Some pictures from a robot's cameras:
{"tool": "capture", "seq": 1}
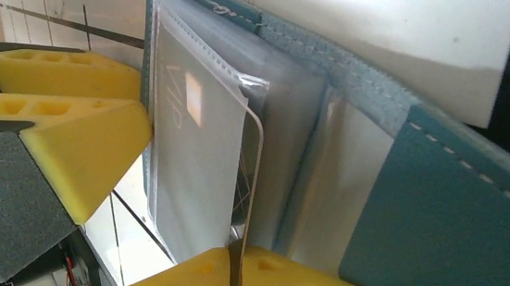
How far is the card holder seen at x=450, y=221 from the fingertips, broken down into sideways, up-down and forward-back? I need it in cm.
right 3.1 centimetres, up 3.6 centimetres, back 2.5 centimetres

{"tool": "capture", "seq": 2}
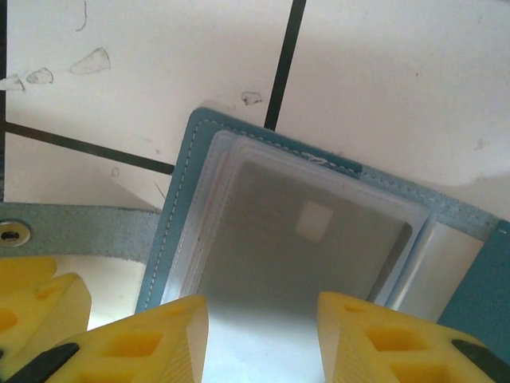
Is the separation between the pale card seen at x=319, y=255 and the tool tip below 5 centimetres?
yes

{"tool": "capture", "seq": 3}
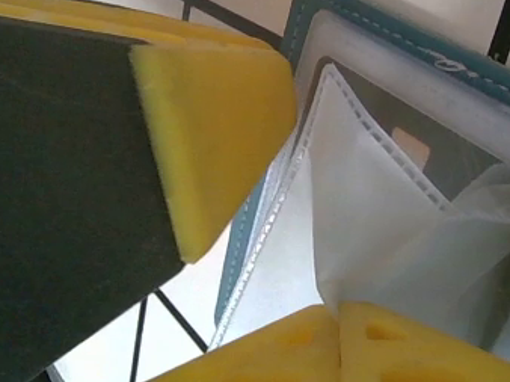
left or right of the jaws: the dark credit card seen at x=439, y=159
right

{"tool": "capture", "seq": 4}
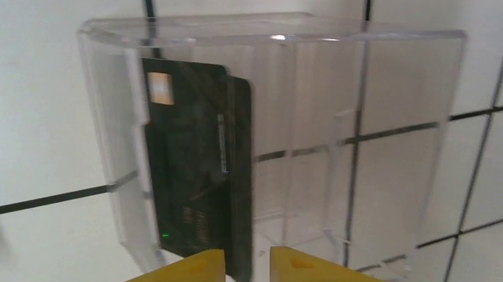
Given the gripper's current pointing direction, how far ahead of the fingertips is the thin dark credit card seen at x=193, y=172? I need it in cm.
about 3.4 centimetres

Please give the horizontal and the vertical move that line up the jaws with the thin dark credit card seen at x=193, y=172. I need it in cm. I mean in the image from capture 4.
left 1.9 centimetres, up 0.9 centimetres

